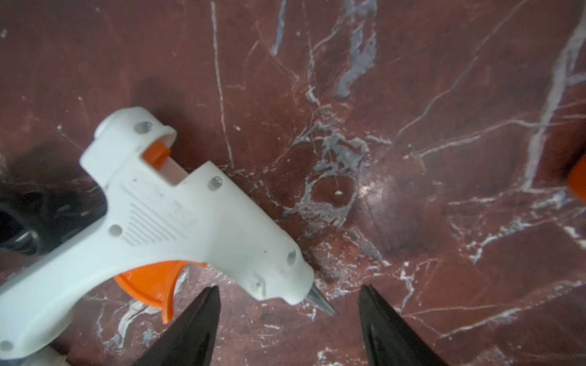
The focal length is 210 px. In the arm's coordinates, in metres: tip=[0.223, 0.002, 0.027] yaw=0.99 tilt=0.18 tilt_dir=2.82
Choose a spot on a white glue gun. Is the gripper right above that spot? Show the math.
White glue gun: at (178, 215)
Going straight down, the gripper lands at: (289, 297)
Gap right in the image ≈ -0.044 m
Gap up in the image ≈ 0.040 m
Image right, in the arm's axes = (cos(yaw), sin(yaw)) = (cos(0.99), sin(0.99)) = (0.549, 0.836)
Image up, in the arm's axes = (-sin(yaw), cos(yaw)) = (-0.836, 0.549)
Move = gap right · image right + gap up · image up = -0.044 · (0.549, 0.836) + 0.040 · (-0.836, 0.549) = (-0.058, -0.015) m
Target = tip + move = (0.223, 0.002) + (-0.058, -0.015) = (0.165, -0.013) m
Distance to move = √((-0.058)² + (-0.015)²) = 0.060 m
Lined up (within 0.02 m)? 0.060 ≥ 0.02, so no
